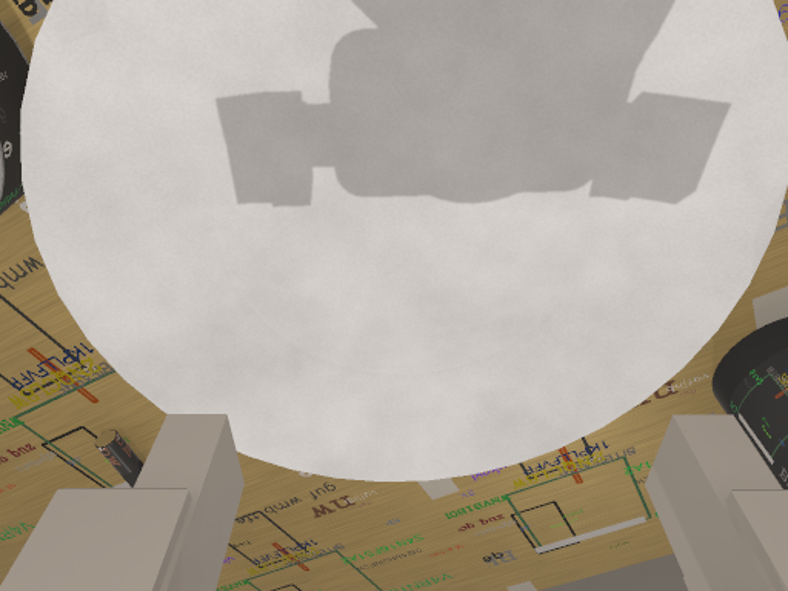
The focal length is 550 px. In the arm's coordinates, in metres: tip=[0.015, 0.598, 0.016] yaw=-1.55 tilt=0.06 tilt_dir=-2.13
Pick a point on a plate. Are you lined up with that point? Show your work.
Plate: pixel (404, 211)
Going straight down, the gripper lands at: (413, 219)
Error right in the image ≈ -0.004 m
Error up in the image ≈ 0.003 m
Image right, in the arm's axes = (cos(yaw), sin(yaw)) = (cos(-1.55), sin(-1.55)) = (0.021, -1.000)
Image up, in the arm's axes = (-sin(yaw), cos(yaw)) = (1.000, 0.021)
Move = error right · image right + error up · image up = -0.004 · (0.021, -1.000) + 0.003 · (1.000, 0.021) = (0.003, 0.004) m
Goal = tip + move = (0.015, 0.598) + (0.003, 0.004) = (0.018, 0.602) m
Length of the move = √(0.003² + 0.004²) = 0.005 m
Lined up (within 0.02 m)? 0.005 < 0.02, so yes
